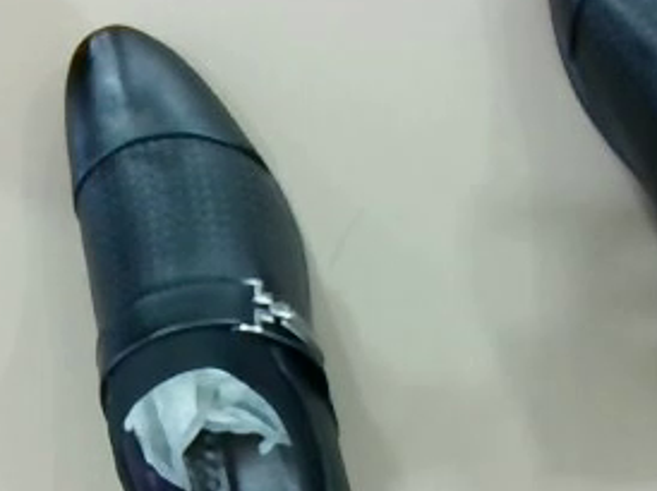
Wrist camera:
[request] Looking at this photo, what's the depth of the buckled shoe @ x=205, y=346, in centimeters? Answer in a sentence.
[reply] The depth of the buckled shoe @ x=205, y=346 is 29.2 cm.
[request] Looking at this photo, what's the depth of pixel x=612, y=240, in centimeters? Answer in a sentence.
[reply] The depth of pixel x=612, y=240 is 37.7 cm.
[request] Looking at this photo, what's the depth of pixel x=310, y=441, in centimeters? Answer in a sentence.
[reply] The depth of pixel x=310, y=441 is 30.1 cm.
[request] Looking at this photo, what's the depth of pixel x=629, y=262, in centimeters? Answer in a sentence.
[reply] The depth of pixel x=629, y=262 is 37.5 cm.
